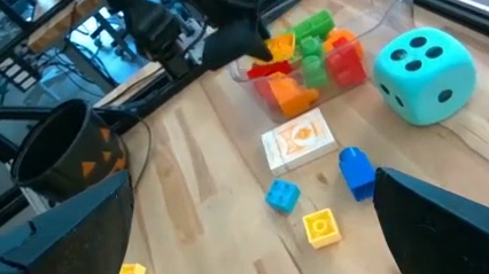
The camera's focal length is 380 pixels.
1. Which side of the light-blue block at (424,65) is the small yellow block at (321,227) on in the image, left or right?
left
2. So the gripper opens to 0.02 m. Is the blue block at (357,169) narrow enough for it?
no
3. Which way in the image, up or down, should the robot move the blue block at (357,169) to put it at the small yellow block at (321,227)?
down
